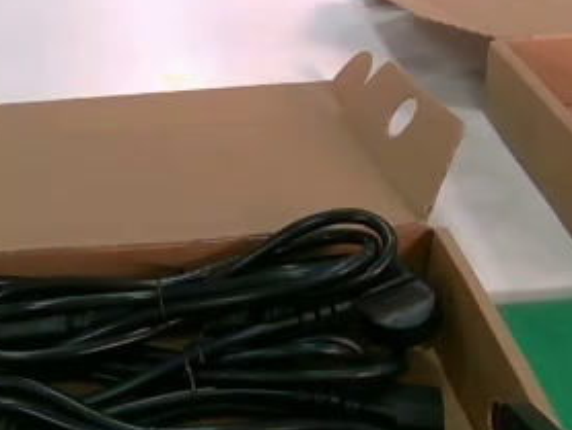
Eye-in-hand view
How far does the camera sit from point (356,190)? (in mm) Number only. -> 413
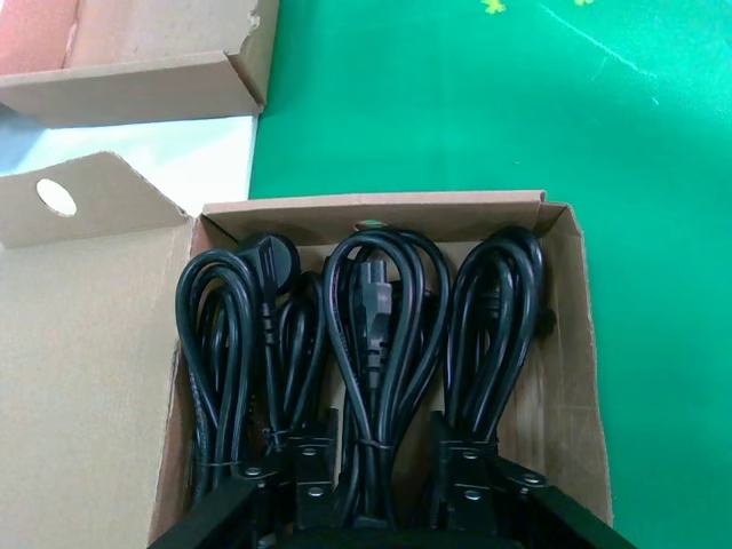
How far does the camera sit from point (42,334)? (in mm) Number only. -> 258
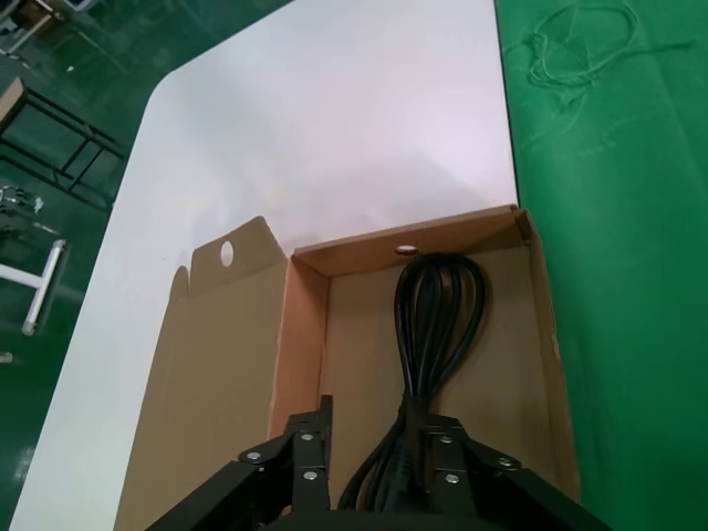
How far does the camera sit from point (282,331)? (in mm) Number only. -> 309
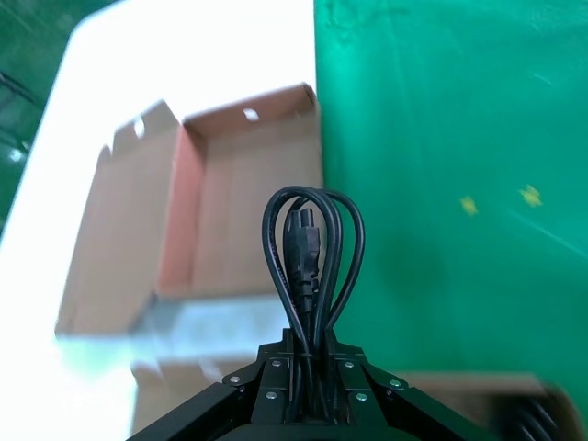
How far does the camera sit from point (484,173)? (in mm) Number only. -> 353
